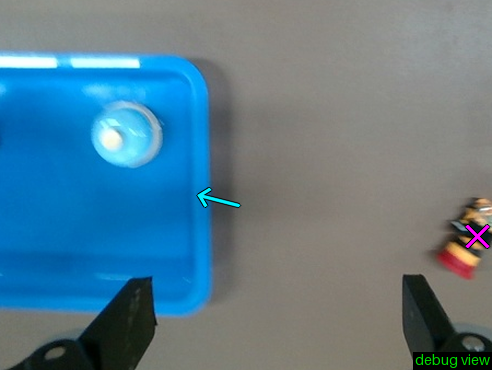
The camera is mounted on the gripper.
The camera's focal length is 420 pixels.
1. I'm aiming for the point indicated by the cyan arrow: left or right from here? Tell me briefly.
Left, I think.
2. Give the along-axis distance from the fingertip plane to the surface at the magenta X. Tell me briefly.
Looks like 23.3cm.
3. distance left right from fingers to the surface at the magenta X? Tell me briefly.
Best guess: 17.8cm to the right.
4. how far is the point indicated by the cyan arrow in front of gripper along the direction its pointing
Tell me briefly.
Estimated 24.8cm.
